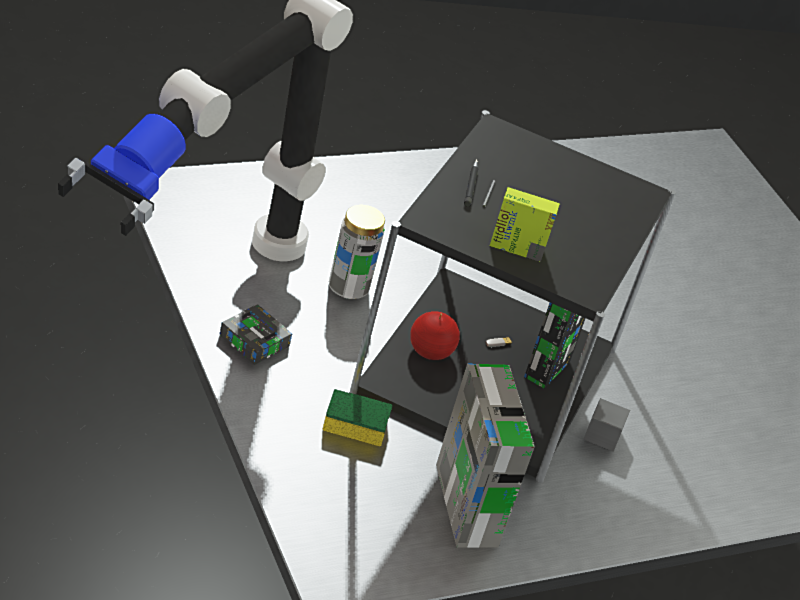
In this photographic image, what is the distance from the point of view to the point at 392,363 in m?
2.645

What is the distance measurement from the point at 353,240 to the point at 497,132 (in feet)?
0.926

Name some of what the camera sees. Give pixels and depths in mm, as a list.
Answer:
- box [255,334]: 2617 mm

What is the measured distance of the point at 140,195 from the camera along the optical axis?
7.712ft

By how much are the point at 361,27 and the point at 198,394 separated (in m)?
1.597

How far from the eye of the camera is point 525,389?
2.661 metres

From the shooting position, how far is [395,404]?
2.580 metres

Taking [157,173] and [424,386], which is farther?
[424,386]

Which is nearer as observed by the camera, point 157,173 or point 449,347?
point 157,173

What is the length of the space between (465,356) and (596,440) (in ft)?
0.801

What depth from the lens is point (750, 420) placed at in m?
2.741

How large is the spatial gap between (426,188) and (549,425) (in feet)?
1.384

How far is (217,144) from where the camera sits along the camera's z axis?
4285 mm

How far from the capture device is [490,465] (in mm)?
2303

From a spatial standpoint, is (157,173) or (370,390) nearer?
(157,173)

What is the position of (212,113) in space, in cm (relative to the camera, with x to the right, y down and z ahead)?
(-26.6, -26.4, 244.0)

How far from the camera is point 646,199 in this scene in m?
2.562

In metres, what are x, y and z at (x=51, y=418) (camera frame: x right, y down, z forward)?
(-0.703, 0.239, 3.470)
